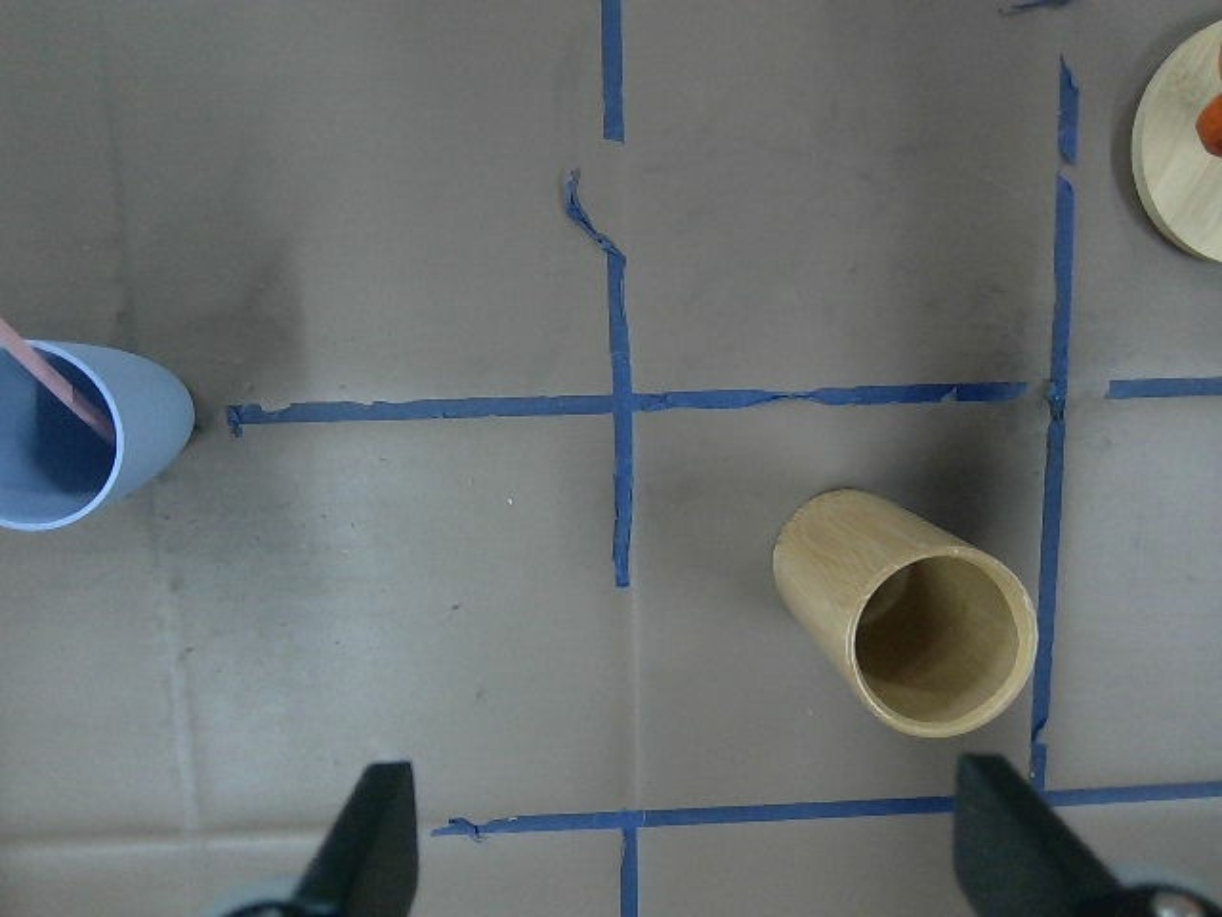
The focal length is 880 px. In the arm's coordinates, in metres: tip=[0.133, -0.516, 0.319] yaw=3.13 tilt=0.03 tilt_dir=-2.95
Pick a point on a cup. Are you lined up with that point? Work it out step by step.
Cup: at (75, 434)
Where the gripper would land: (620, 514)
Error right in the image: about -0.273 m
Error up in the image: about 0.051 m
Image right, in the arm's axes = (cos(yaw), sin(yaw)) = (cos(3.13), sin(3.13)) = (-1.000, 0.012)
Image up, in the arm's axes = (-sin(yaw), cos(yaw)) = (-0.012, -1.000)
Move = error right * image right + error up * image up = -0.273 * (-1.000, 0.012) + 0.051 * (-0.012, -1.000) = (0.272, -0.054) m
Target = tip + move = (0.133, -0.516) + (0.272, -0.054) = (0.405, -0.570) m
Length of the move = sqrt(0.272^2 + (-0.054)^2) = 0.277 m
Lined up (within 0.02 m)? 0.277 >= 0.02, so no
